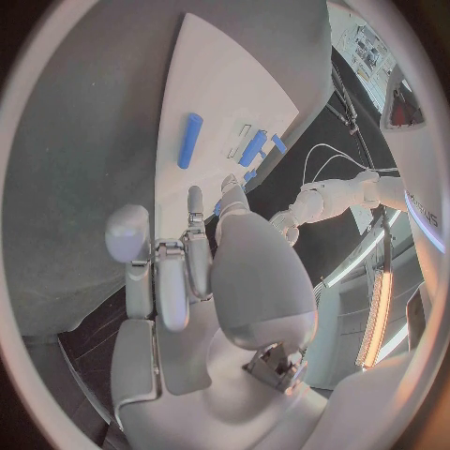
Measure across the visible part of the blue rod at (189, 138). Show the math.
Physical span ≈ 4.8 cm
Edge pixels: (182, 167), (196, 114)
Span in pixels = √((196 - 182)² + (167 - 114)²) = 55 px
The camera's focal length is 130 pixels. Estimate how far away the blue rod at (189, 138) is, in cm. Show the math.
Depth = focal length × physical span / span in pixels = 130 × 4.8 / 55 = 11.3 cm
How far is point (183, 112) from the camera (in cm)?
9.4
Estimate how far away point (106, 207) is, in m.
0.102
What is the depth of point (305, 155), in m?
0.635
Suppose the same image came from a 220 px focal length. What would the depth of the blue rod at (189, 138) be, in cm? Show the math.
Depth = focal length × physical span / span in pixels = 220 × 4.8 / 55 = 19.2 cm
